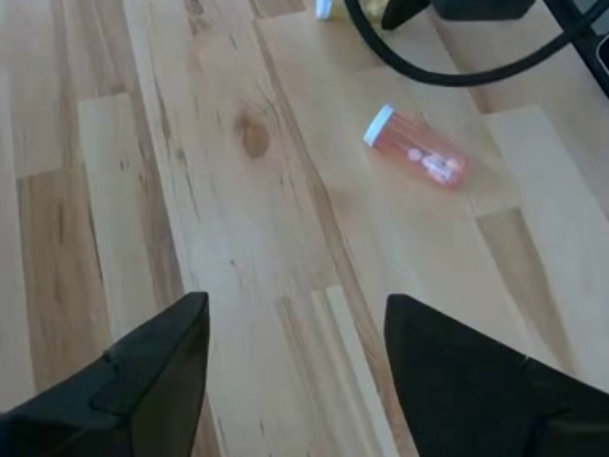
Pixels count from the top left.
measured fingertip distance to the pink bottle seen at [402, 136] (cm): 23.4
